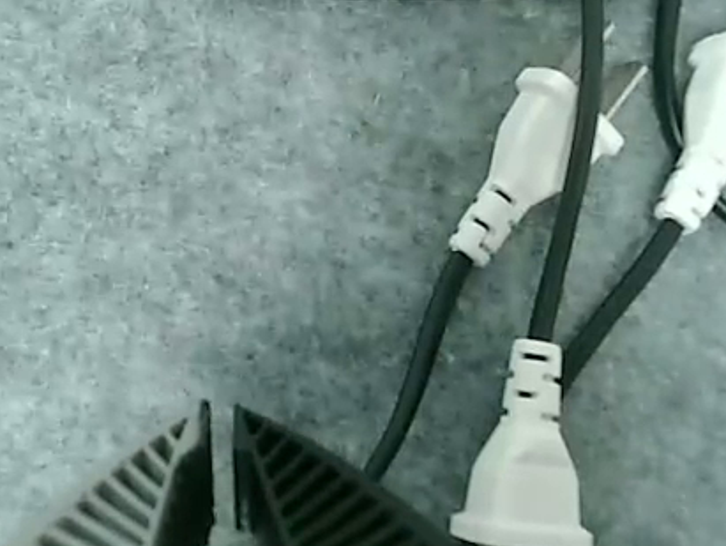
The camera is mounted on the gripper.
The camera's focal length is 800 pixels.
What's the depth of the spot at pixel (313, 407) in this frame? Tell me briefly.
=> About 137 mm from the camera.
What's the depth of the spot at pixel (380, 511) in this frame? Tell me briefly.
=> About 96 mm from the camera.
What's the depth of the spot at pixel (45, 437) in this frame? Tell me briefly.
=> About 128 mm from the camera.
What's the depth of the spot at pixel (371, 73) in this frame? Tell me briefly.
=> About 145 mm from the camera.
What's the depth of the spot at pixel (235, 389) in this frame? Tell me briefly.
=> About 135 mm from the camera.
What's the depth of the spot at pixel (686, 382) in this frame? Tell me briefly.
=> About 149 mm from the camera.
